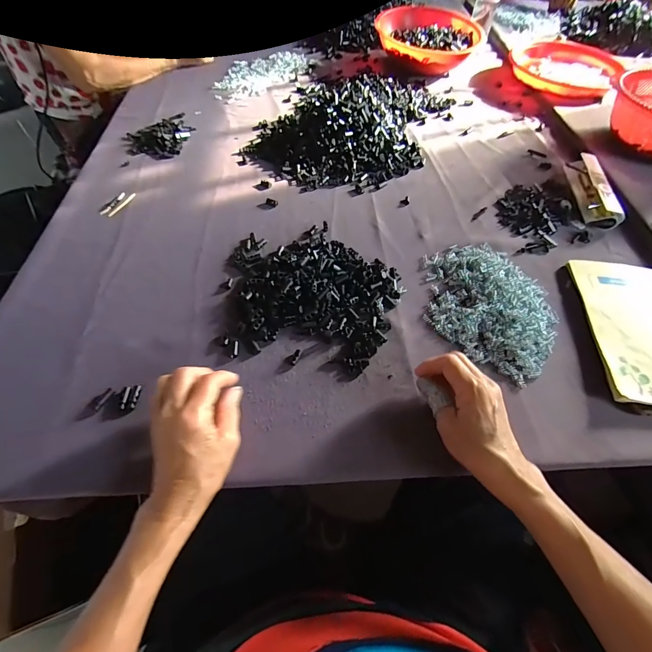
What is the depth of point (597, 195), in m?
0.550
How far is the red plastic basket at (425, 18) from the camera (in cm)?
88.4
